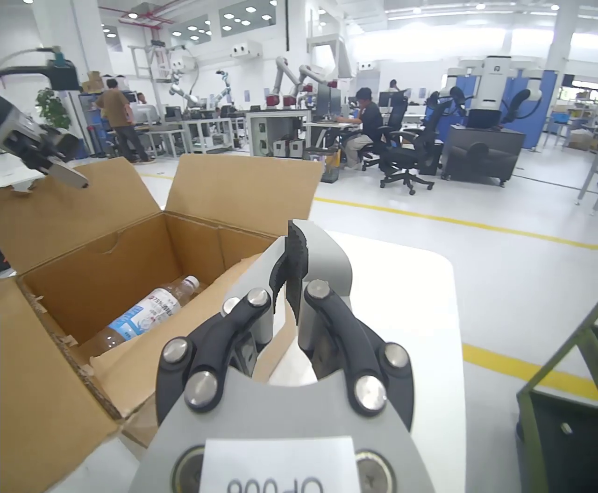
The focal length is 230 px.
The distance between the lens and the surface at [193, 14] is 5234 millimeters.
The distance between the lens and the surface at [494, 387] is 825 millimeters.
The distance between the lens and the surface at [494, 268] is 1417 millimeters.
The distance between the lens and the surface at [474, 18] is 4048 millimeters.
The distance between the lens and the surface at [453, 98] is 2545 millimeters.
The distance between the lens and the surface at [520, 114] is 2511 millimeters.
